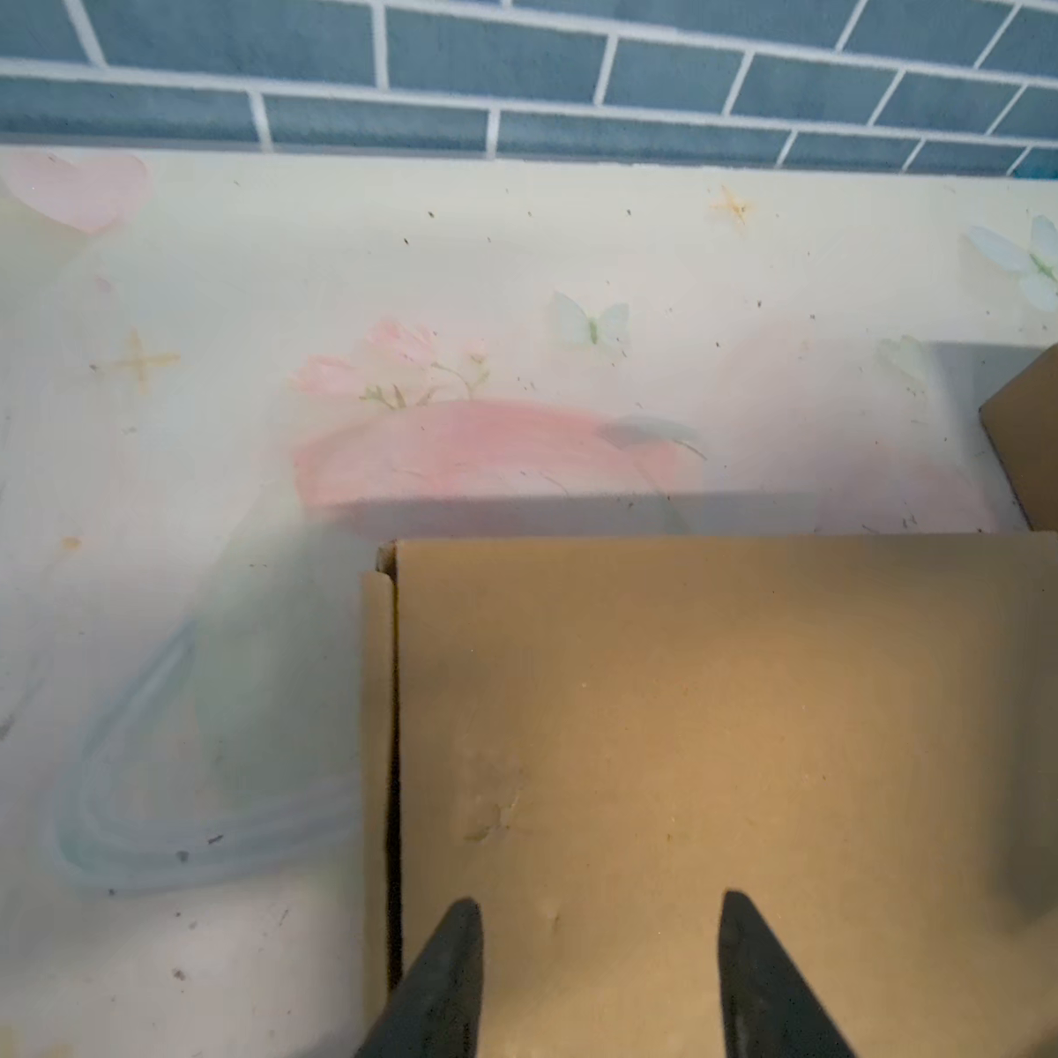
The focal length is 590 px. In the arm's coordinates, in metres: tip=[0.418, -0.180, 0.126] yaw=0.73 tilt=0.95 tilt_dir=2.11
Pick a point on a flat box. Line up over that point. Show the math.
Flat box: pixel (779, 733)
Spot straight below the gripper: (525, 913)
Offset right in the picture ≈ 0.076 m
Offset up in the picture ≈ 0.045 m
Picture right, in the arm's axes = (cos(yaw), sin(yaw)) = (cos(0.73), sin(0.73)) = (0.745, 0.667)
Picture up, in the arm's axes = (-sin(yaw), cos(yaw)) = (-0.667, 0.745)
Move = offset right × picture right + offset up × picture up = 0.076 × (0.745, 0.667) + 0.045 × (-0.667, 0.745) = (0.027, 0.084) m
Goal = tip + move = (0.418, -0.180) + (0.027, 0.084) = (0.445, -0.096) m
Length of the move = √(0.027² + 0.084²) = 0.088 m
Already lined up (within 0.02 m)? 0.088 ≥ 0.02, so no
